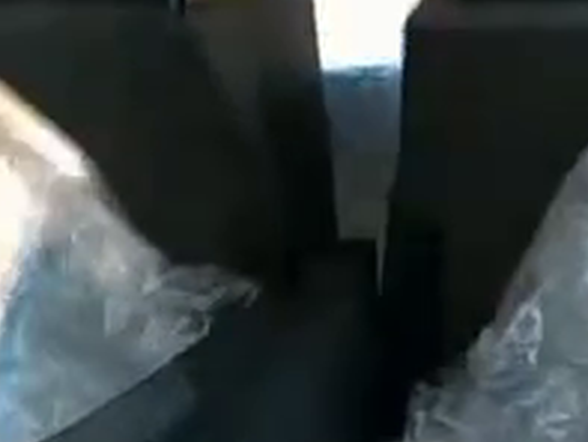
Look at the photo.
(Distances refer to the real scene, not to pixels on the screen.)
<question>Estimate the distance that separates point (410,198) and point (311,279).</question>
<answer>Looks like 12mm.</answer>
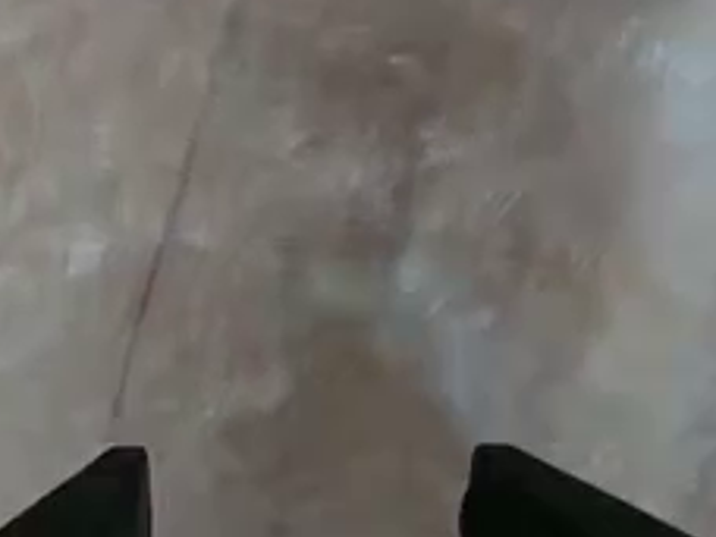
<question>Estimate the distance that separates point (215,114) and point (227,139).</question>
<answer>Looks like 4mm.</answer>
